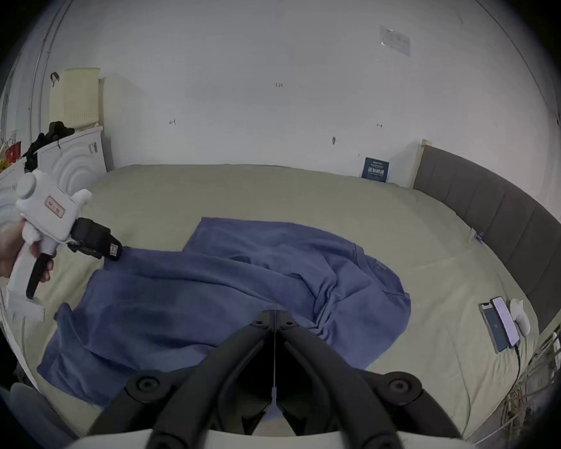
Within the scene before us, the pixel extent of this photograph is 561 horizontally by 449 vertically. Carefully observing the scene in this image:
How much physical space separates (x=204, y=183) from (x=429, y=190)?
115.4 cm

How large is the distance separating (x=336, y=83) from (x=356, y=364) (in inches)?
45.20

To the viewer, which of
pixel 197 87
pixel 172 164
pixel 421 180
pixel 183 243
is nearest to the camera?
pixel 183 243

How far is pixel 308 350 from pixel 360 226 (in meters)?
0.453

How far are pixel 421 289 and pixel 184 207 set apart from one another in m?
0.619

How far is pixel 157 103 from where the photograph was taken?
808 mm

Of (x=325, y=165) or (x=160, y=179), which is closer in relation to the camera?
(x=160, y=179)

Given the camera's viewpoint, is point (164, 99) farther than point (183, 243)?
Yes

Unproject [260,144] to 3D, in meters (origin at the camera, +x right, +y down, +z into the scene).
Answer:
(-0.111, -0.457, 0.977)

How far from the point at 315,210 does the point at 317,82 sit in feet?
2.575

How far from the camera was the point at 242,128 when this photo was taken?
0.927 meters

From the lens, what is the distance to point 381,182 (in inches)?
38.28

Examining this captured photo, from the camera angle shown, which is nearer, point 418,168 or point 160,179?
point 160,179

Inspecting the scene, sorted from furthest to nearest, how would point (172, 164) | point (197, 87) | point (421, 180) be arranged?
point (172, 164), point (421, 180), point (197, 87)

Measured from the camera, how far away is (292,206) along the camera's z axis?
0.527m

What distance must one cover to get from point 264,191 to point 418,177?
0.989 metres

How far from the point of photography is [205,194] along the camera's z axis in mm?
559

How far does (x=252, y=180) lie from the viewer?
0.714m

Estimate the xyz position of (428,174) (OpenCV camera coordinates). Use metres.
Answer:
(0.871, -0.305, 0.811)

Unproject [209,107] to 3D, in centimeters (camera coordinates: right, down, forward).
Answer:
(-40.1, -67.7, 85.5)

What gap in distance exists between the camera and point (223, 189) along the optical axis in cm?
60.1

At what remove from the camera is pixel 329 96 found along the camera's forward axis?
82.1 centimetres

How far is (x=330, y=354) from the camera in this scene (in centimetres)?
6.1
